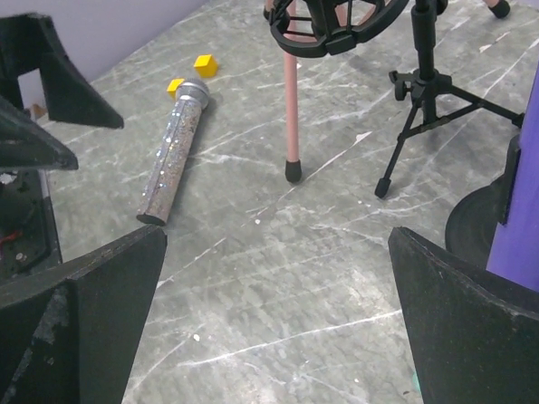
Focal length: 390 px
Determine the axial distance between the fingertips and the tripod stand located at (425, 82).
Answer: 24.2 cm
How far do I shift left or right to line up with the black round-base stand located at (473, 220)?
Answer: Right by 17.9 cm
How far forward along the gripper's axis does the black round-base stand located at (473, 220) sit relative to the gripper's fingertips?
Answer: 13.2 cm
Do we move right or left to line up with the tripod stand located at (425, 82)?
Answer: Right
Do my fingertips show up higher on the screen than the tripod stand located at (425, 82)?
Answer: No
